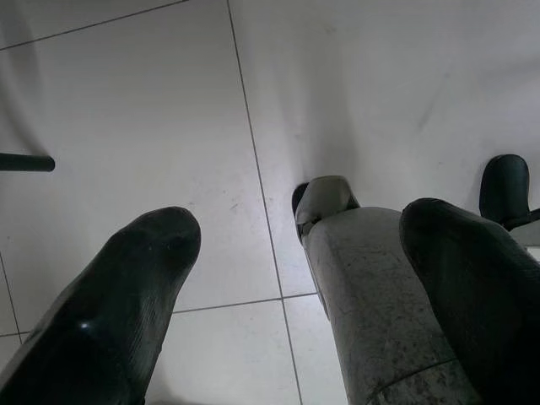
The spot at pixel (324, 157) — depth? 58.1cm
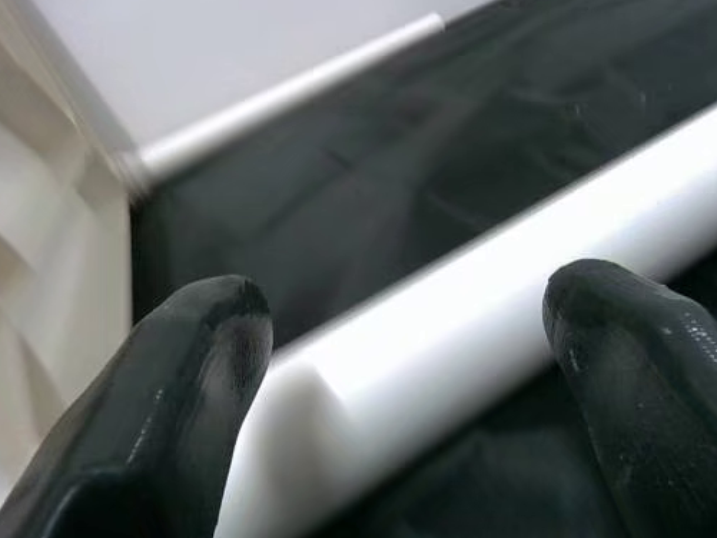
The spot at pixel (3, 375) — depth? 14.1cm
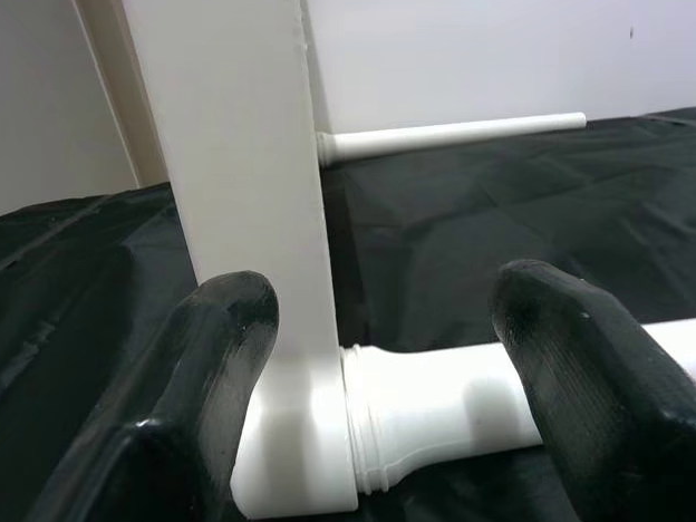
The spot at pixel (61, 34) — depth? 82.3cm
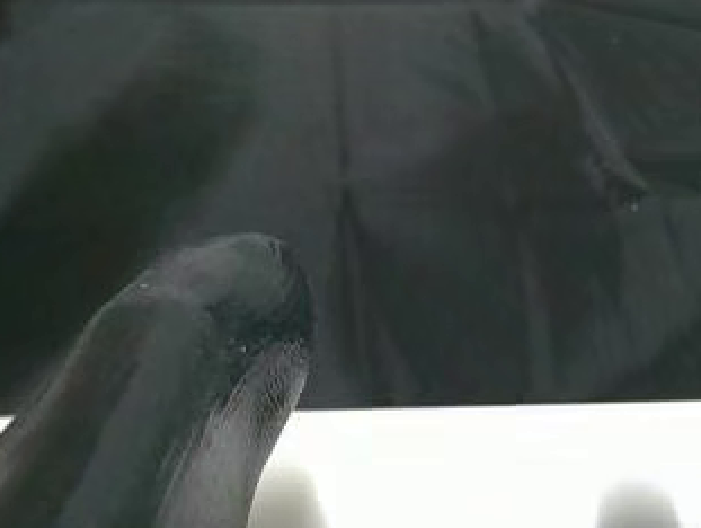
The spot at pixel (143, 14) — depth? 37.9cm
